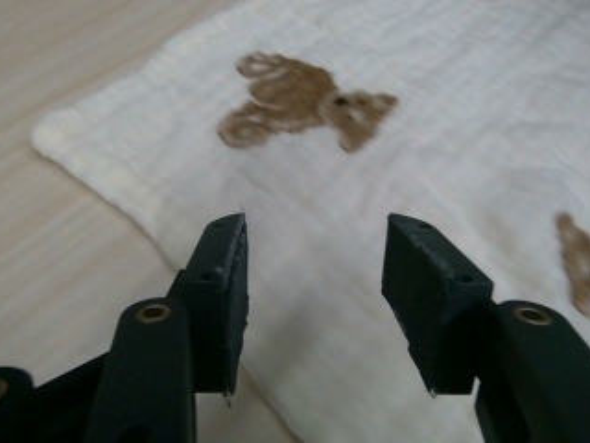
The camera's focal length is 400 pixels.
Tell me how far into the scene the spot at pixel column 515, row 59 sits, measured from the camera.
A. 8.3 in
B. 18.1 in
A
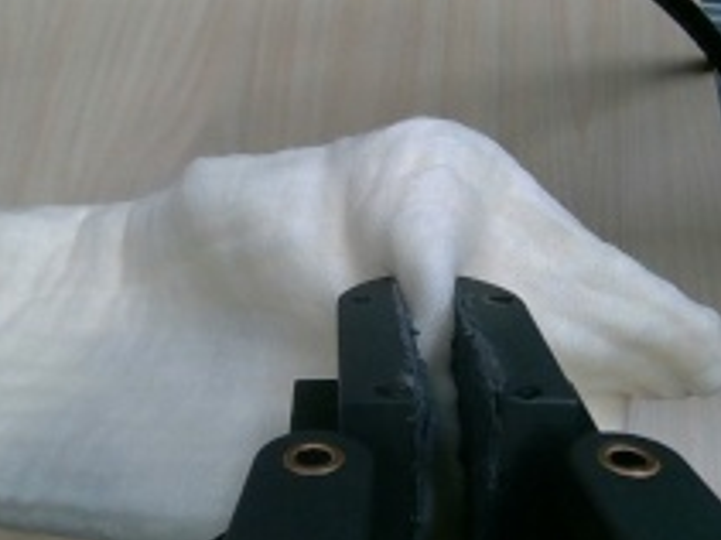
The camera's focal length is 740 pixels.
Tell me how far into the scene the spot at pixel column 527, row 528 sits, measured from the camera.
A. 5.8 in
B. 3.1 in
B
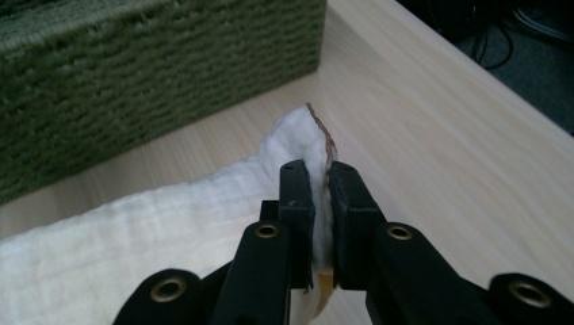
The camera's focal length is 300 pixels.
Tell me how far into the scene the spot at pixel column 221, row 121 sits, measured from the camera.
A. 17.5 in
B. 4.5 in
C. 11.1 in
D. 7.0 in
C
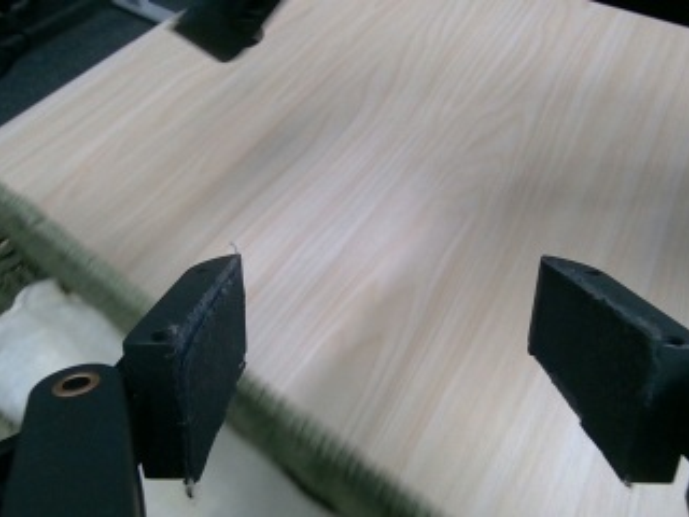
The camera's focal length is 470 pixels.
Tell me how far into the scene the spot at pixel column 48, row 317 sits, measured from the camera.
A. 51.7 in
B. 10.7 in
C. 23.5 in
B
